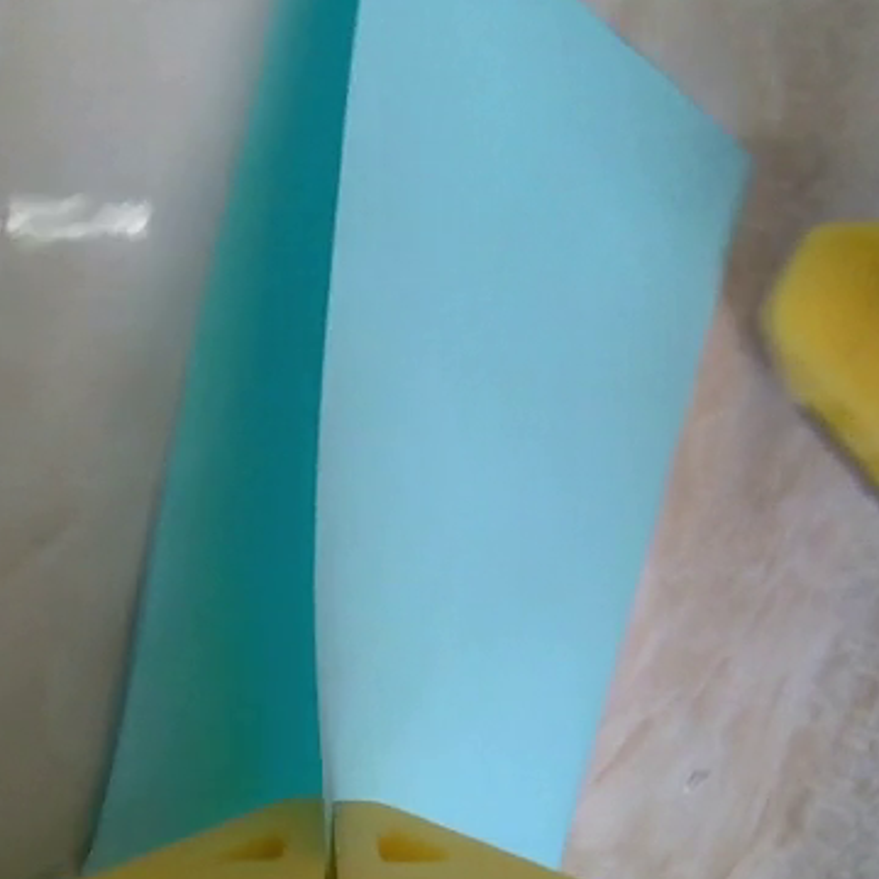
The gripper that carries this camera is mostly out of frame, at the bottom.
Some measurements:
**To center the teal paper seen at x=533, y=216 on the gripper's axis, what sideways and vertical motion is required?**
It's 0.024 metres right and 0.051 metres up in the gripper's frame.

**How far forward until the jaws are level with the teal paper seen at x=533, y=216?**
The teal paper seen at x=533, y=216: 0.049 metres.

